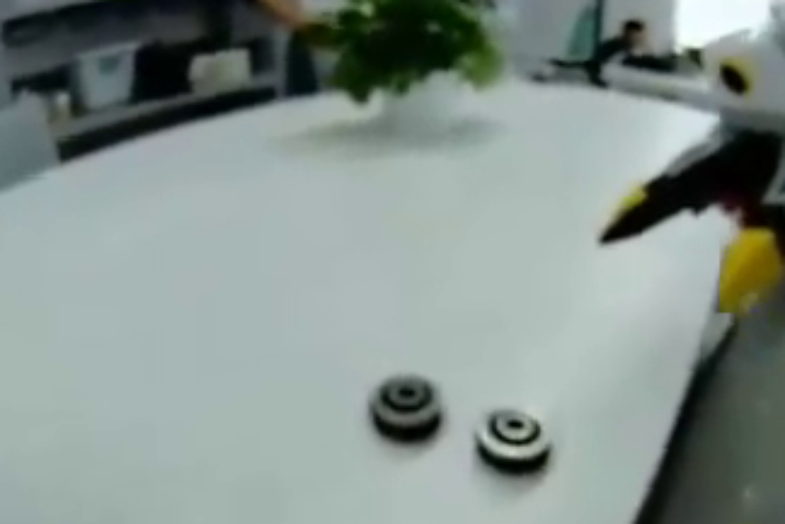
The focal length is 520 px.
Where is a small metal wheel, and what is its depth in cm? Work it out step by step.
Position in the image: (405, 403)
Endpoints: (371, 409), (442, 409)
Apparent size = 442 - 371 = 71 px
True size: about 4.0 cm
Depth = focal length * true size / apparent size = 520 * 4.0 / 71 = 29.3 cm
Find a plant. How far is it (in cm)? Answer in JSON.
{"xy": [396, 37], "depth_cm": 80.1}
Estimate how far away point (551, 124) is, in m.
1.10
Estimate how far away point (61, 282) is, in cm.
45.3
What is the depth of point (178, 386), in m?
0.33
